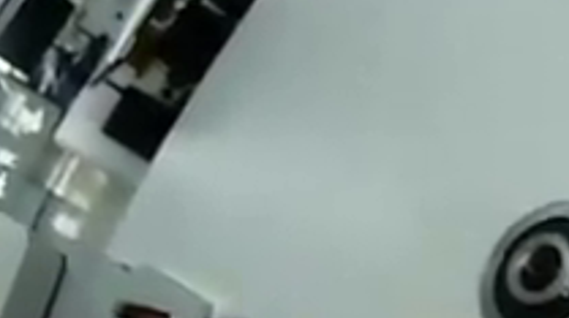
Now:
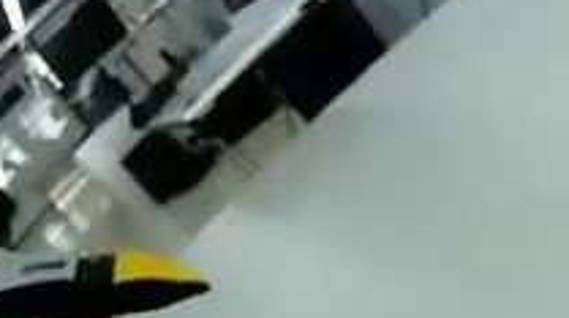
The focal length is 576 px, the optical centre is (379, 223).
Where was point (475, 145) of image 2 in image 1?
out of view
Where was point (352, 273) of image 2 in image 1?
[274, 158]
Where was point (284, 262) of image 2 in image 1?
[219, 168]
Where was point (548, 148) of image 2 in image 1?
out of view
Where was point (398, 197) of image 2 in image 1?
[311, 71]
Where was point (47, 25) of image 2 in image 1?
out of view
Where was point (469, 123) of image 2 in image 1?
out of view
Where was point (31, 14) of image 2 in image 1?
out of view
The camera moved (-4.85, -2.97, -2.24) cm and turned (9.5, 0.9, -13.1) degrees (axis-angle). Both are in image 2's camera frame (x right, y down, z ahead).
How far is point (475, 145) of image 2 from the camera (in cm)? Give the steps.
Match in image 1: out of view, so can't triangulate
Estimated depth: about 40.6 cm
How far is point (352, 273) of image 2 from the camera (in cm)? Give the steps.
Match in image 1: (274, 158)
Lens distortion: small
Without the rotation = (274, 158) rotated by (-9.5, -0.9, 13.1) degrees = (272, 230)
Disparity in x = 272 - 352 = -80 px
Pixels from centre = 272 - 379 = -107 px
Depth = (focal length * move right - pixels from centre * move ahead) / disparity = (576 * (-4.85) - (-107) * (-2.24)) / (-80) = (-2793.6 - 239.68) / (-80) = -3033.28 / (-80) = 37.9 cm
